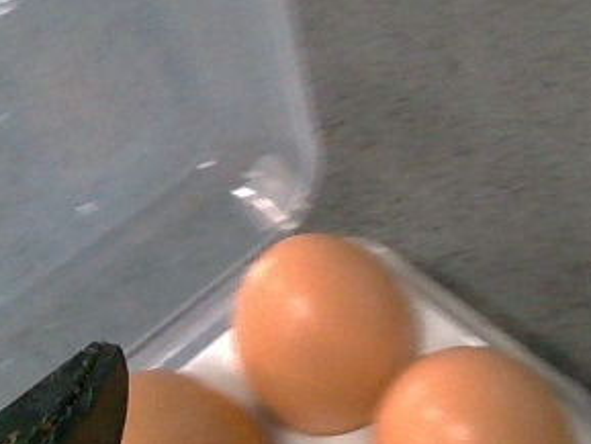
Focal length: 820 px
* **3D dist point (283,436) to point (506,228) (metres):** 0.105
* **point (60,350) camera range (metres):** 0.246
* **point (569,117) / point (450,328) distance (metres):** 0.118
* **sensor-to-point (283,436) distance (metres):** 0.189
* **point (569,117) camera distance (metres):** 0.277
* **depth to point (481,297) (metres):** 0.237
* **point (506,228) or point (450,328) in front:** point (450,328)
